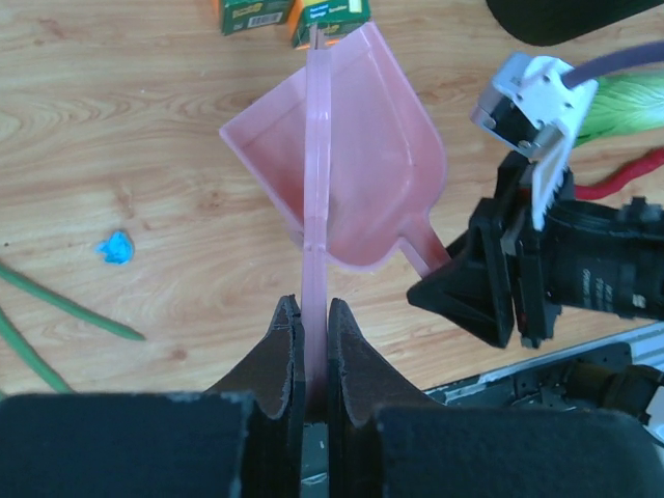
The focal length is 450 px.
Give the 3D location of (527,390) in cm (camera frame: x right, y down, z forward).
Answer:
(26.7, 19.3, 61.3)

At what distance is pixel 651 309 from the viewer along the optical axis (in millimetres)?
218

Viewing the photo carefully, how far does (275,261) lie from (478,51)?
0.370m

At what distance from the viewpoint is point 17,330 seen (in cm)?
43.4

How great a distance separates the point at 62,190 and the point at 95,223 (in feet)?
0.146

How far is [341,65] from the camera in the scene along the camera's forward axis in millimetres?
288

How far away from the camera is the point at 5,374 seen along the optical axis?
432mm

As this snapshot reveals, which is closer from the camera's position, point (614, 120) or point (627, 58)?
point (627, 58)

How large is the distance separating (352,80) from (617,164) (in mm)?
534

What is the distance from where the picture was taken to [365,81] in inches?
11.55

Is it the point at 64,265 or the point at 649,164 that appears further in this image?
the point at 649,164

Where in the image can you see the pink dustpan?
[383,175]

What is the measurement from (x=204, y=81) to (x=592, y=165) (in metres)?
0.530

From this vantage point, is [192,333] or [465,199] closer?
[192,333]

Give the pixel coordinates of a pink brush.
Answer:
(316, 188)

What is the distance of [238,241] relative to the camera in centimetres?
49.4

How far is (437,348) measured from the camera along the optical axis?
0.575 metres

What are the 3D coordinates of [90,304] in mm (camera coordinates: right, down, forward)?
(-248, 57, 453)

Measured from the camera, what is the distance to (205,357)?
0.490 m
